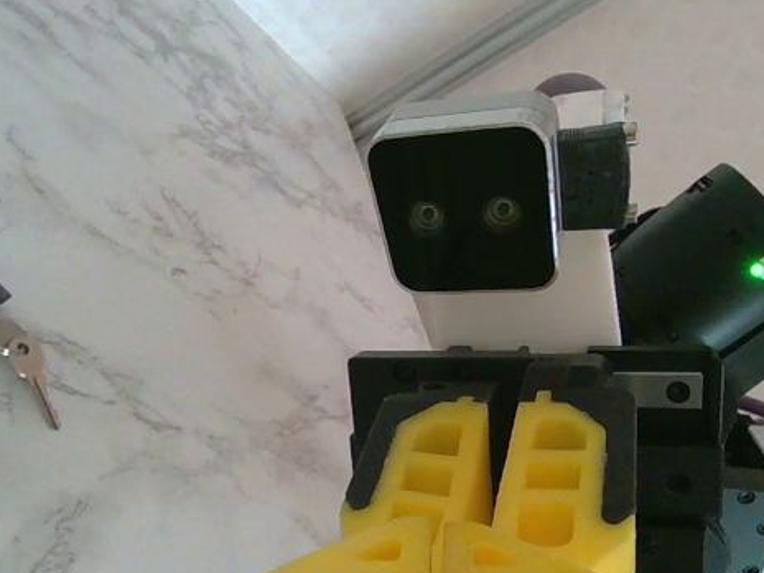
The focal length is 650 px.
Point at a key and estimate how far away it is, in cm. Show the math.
Position in the image: (25, 349)
Edges: (18, 338), (60, 422)
Span in the image = √((60 - 18)² + (422 - 338)²) = 94 px
Real span ≈ 3.7 cm
Distance from the camera = focal length · real span / span in the image = 650 · 3.7 / 94 = 25.6 cm
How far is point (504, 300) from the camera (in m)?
0.176
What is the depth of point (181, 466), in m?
0.317
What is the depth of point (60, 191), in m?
0.323
